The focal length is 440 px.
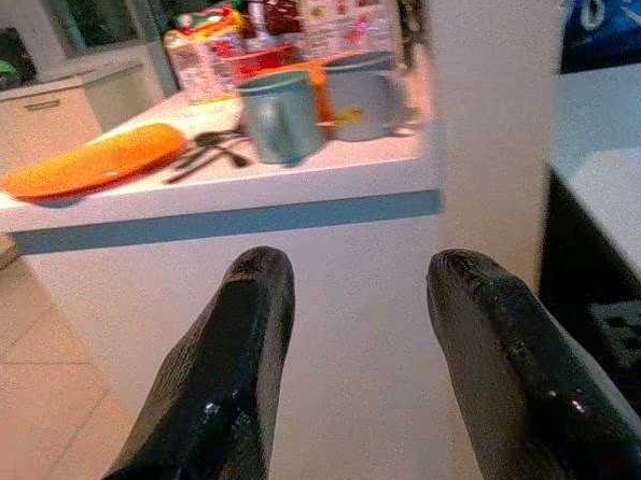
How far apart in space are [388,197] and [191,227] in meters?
0.231

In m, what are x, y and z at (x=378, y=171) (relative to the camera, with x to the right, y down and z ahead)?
(0.055, -0.065, 0.412)

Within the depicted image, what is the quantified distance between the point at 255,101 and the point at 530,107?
248 millimetres

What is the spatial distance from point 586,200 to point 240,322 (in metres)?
0.456

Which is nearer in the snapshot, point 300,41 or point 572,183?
point 572,183

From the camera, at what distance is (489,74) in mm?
339

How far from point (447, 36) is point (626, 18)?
2.327ft

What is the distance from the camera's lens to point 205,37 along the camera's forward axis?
0.804 meters

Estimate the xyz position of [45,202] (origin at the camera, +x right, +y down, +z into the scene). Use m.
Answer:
(-0.320, -0.043, 0.512)

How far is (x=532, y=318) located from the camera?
67mm

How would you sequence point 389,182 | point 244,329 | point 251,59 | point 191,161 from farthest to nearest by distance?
point 251,59
point 191,161
point 389,182
point 244,329

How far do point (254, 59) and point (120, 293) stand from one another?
0.409 meters

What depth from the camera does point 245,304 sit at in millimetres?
72

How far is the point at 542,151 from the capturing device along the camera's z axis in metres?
0.369

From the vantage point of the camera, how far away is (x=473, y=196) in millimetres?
407

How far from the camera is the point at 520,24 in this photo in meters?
0.315

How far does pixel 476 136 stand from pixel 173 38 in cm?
67.8

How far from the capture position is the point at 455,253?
0.313ft

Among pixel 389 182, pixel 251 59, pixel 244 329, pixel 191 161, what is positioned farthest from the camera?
pixel 251 59

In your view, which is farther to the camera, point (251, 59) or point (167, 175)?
point (251, 59)

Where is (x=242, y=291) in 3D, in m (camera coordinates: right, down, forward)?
(-0.013, 0.009, 0.075)

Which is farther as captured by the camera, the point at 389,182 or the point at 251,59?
the point at 251,59

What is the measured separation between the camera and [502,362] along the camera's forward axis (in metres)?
0.064
